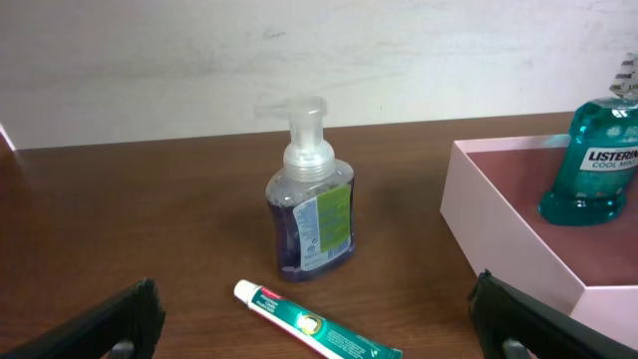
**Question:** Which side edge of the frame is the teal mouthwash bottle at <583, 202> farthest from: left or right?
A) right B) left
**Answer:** B) left

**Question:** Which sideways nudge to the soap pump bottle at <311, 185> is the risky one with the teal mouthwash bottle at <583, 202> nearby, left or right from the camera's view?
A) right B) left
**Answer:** A) right

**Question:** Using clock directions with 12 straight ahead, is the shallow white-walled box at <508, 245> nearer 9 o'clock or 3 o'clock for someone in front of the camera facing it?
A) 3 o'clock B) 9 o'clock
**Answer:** B) 9 o'clock

